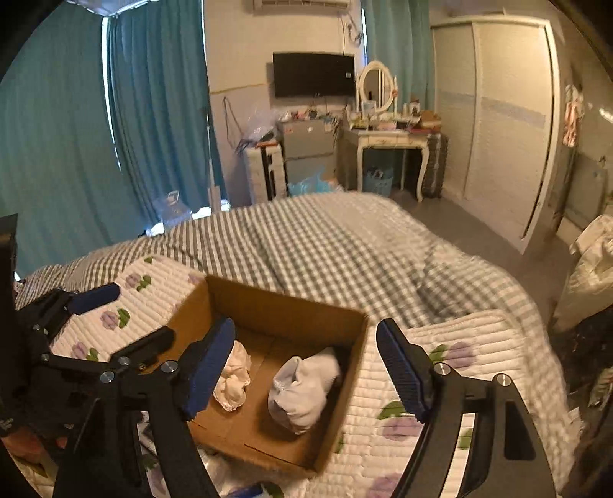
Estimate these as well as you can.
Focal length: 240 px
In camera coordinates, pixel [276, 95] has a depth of 1.6 m.
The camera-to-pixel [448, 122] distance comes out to 1.8 m.
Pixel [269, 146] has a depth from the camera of 1.5 m.
